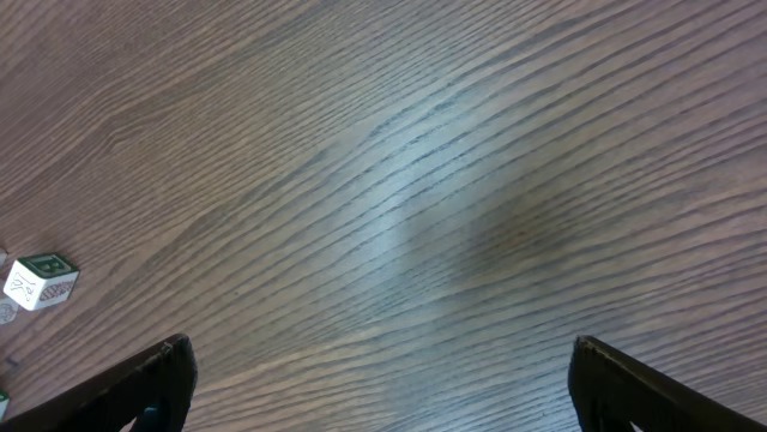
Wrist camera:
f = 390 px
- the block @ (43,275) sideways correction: 26 cm to the left.
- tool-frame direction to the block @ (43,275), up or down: Down.
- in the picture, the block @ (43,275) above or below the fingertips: Above.
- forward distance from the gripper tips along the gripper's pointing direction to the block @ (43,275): 17 cm.
